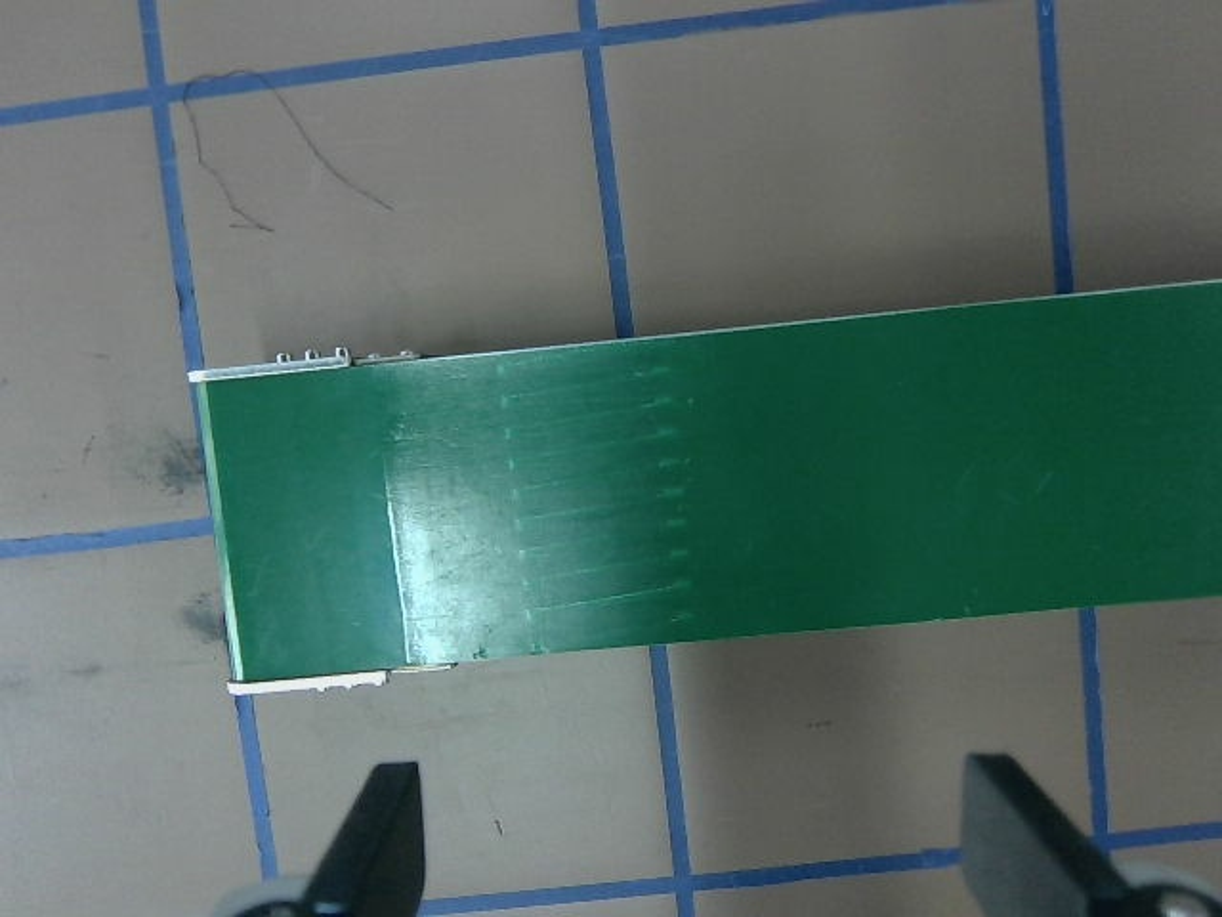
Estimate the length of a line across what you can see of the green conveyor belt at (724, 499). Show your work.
Physical size ≈ 14.9 cm
Endpoints: (709, 333), (737, 634)
Size in pixels = sqrt((737 - 709)^2 + (634 - 333)^2) = 302 px
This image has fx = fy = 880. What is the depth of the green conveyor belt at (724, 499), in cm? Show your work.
Distance = focal length * physical size / size in pixels = 880 * 14.9 / 302 = 43.4 cm
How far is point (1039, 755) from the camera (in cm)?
50.5
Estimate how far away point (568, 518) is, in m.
0.437
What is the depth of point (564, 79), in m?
0.483
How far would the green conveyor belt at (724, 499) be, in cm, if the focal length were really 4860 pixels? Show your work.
Distance = focal length * physical size / size in pixels = 4860 * 14.9 / 302 = 239.8 cm
